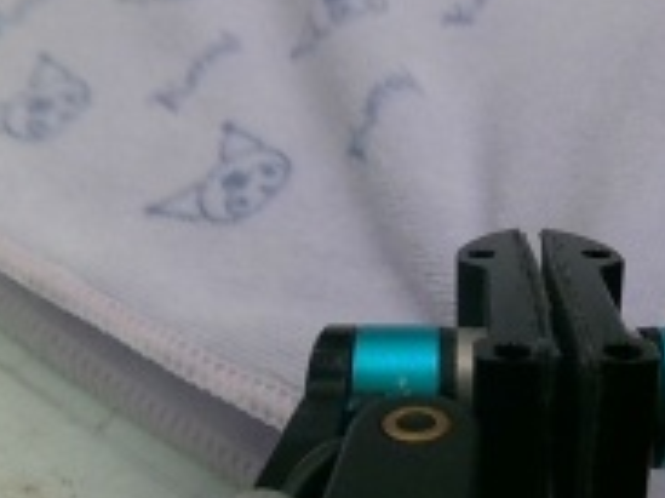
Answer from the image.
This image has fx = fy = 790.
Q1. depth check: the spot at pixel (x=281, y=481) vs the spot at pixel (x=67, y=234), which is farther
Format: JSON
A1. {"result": "spot at pixel (x=67, y=234)"}

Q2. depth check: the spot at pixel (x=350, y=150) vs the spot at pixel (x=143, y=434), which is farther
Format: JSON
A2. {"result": "spot at pixel (x=350, y=150)"}

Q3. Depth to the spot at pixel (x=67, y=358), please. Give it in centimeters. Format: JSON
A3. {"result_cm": 16.7}

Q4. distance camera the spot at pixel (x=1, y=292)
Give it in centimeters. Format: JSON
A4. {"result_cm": 17.7}

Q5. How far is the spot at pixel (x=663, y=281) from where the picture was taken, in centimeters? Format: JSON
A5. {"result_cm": 15.9}

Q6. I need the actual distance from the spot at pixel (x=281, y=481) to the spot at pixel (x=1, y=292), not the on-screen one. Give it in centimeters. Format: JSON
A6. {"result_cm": 12.2}

